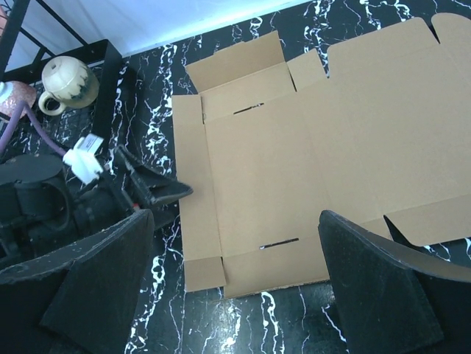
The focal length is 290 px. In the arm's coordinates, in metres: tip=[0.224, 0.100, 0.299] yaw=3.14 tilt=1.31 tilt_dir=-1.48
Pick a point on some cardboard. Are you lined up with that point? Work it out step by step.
Cardboard: at (282, 143)
Where the gripper would land if lowered vertically: (307, 275)
Error right in the picture ≈ -0.019 m
Error up in the picture ≈ 0.214 m
Picture right, in the arm's axes = (cos(yaw), sin(yaw)) = (cos(3.14), sin(3.14)) = (-1.000, 0.002)
Picture up, in the arm's axes = (-sin(yaw), cos(yaw)) = (-0.002, -1.000)
Move = error right · picture right + error up · picture up = -0.019 · (-1.000, 0.002) + 0.214 · (-0.002, -1.000) = (0.019, -0.214) m
New position = tip + move = (0.224, 0.100) + (0.019, -0.214) = (0.243, -0.114) m
Distance to move = √(0.019² + (-0.214)²) = 0.215 m
Lined up (within 0.02 m)? 0.215 ≥ 0.02, so no
